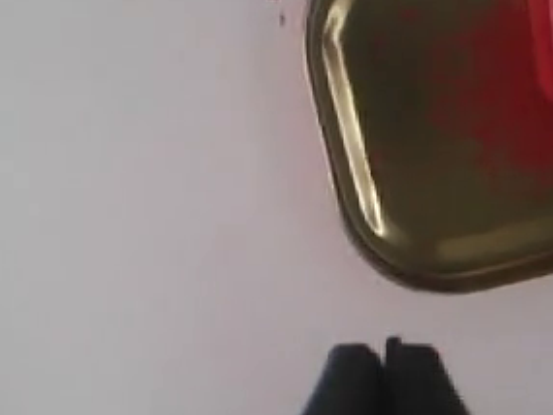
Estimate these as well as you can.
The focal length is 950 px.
camera depth of the spot at pixel <45, 90>:
21.2 centimeters
camera range to the spot at pixel <532, 181>:
21.4 centimeters
the spot at pixel <127, 258> observed depth:
22.3 centimeters
distance camera to the spot at pixel <443, 204>:
21.5 centimeters
camera-to-spot at pixel <224, 30> distance:
20.8 centimeters
the spot at pixel <447, 286> distance to camera:
22.0 centimeters
the spot at pixel <274, 319> observed depth:
22.7 centimeters
